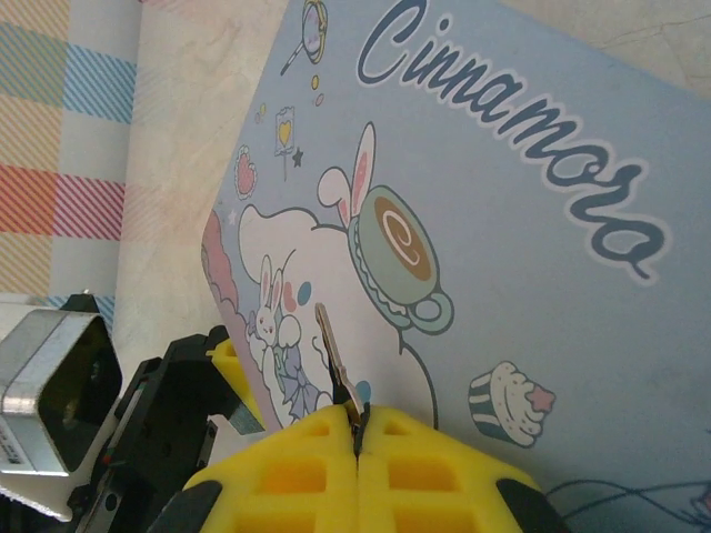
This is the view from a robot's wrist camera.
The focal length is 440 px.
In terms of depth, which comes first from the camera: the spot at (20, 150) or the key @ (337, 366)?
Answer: The key @ (337, 366), I think.
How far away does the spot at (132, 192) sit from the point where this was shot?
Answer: Close to 57.1 centimetres.
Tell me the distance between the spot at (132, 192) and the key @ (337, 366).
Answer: It comes to 55.9 centimetres.
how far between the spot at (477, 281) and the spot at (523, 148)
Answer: Just about 2.5 centimetres.
